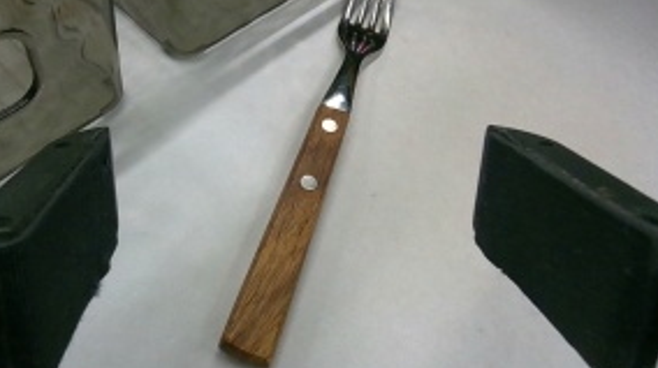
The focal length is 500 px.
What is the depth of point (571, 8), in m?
0.282
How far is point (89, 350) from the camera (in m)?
0.147
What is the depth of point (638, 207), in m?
0.069
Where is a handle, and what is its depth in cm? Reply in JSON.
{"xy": [256, 322], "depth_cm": 14.8}
